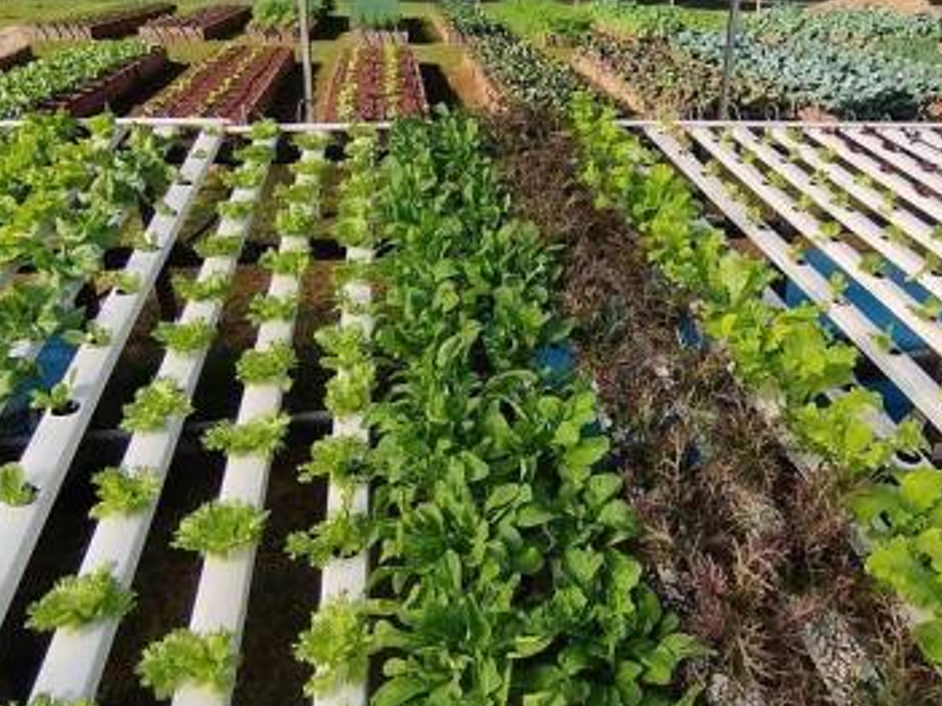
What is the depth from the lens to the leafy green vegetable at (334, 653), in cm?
168.2
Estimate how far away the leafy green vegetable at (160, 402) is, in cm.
232.4
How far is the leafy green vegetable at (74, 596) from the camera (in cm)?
171.8
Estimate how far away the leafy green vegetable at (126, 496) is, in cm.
199.6
